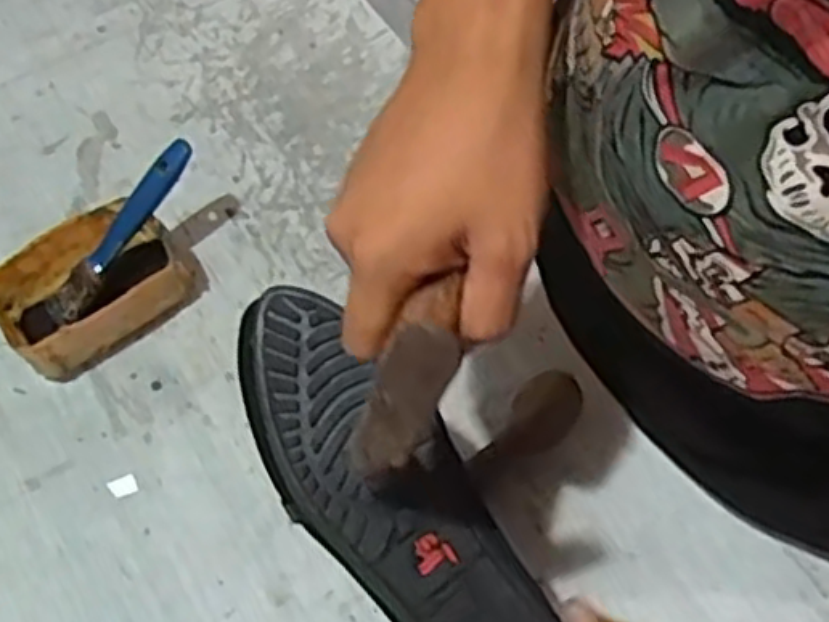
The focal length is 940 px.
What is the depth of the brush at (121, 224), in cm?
65.0
